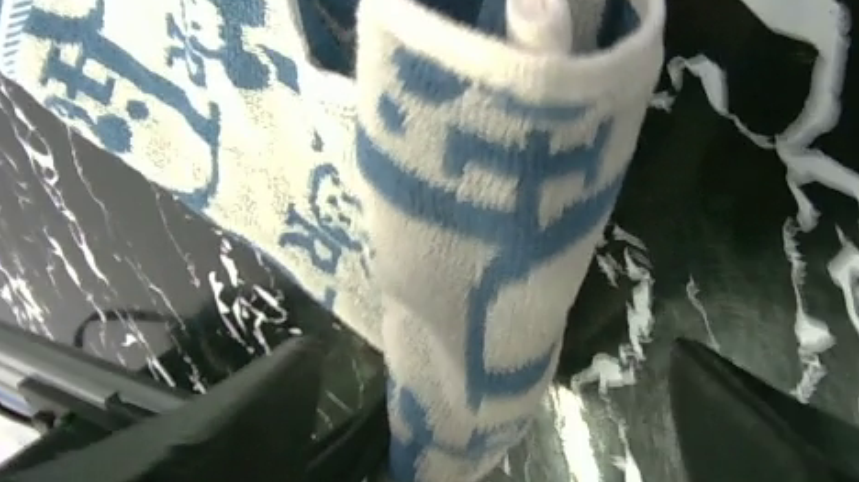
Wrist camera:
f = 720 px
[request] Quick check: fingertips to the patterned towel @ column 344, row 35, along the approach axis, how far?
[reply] That'd be 70mm.
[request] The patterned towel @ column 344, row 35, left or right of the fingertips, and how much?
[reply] 35mm to the left, roughly.
